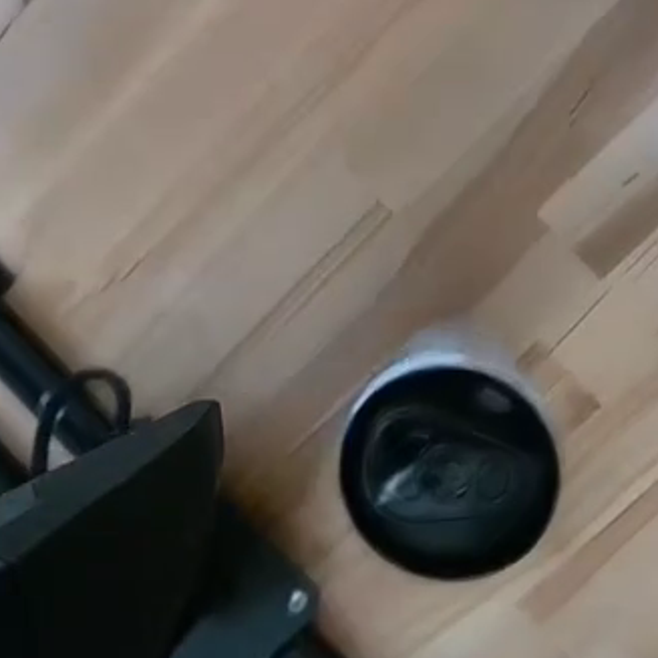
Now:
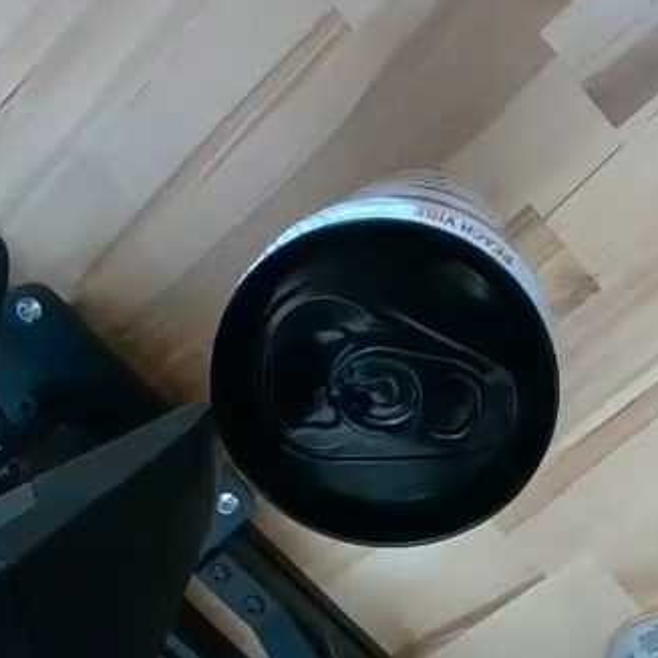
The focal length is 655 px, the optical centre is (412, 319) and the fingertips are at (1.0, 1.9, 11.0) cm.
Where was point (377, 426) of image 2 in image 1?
[446, 497]
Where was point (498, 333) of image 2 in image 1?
[517, 429]
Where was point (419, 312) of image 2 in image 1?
[468, 419]
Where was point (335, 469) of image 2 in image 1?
[419, 529]
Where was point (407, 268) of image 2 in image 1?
[459, 391]
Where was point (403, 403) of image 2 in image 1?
[461, 481]
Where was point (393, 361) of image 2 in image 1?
[455, 453]
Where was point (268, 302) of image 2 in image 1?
[373, 420]
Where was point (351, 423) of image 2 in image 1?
[428, 496]
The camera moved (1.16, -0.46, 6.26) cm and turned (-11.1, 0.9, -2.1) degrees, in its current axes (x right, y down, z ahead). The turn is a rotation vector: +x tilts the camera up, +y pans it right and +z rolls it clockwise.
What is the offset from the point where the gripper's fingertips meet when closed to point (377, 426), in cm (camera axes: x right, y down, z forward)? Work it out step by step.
Same point in image 1: (446, 497)
Lens distortion: small
With the camera's turn undone = (446, 497) rotated by (11.1, -0.9, 2.1) degrees = (431, 367)
Parallax in y = 367 - 426 = -59 px
Pixels from centre = 367 - 319 = 48 px
Depth = (focal length * move down - pixels from centre * move ahead) / parallax = (655 * (-0.46) - 48 * 6.26) / (-59) = (-301.3 - 300.48) / (-59) = -601.78 / (-59) = 10.2 cm
Right of the camera = (x - centre x) * depth / focal length = (377 - 412) * 10.2 / 655 = -0.5 cm
Down from the camera = (y - centre y) * depth / focal length = (426 - 319) * 10.2 / 655 = 1.7 cm
From the fingertips = (right, down, depth) - fingertips = (-0.5, 1.7, 10.2) - (1.0, 1.9, 11.0) = (-1.5, -0.2, -0.8) cm
Between the fingers? yes
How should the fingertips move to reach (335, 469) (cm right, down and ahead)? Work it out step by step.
Same point in image 1: (419, 529)
Lens distortion: small
With the camera's turn undone = (419, 529) rotated by (11.1, -0.9, 2.1) degrees = (403, 396)
Parallax in y = 396 - 469 = -73 px
Pixels from centre = 396 - 319 = 77 px
Depth = (focal length * move down - pixels from centre * move ahead) / parallax = (655 * (-0.46) - 77 * 6.26) / (-73) = (-301.3 - 482.02) / (-73) = -783.32 / (-73) = 10.7 cm
Right of the camera = (x - centre x) * depth / focal length = (335 - 412) * 10.7 / 655 = -1.3 cm
Down from the camera = (y - centre y) * depth / focal length = (469 - 319) * 10.7 / 655 = 2.5 cm
From the fingertips = (right, down, depth) - fingertips = (-1.3, 2.5, 10.7) - (1.0, 1.9, 11.0) = (-2.3, 0.6, -0.3) cm
Between the fingers? maybe
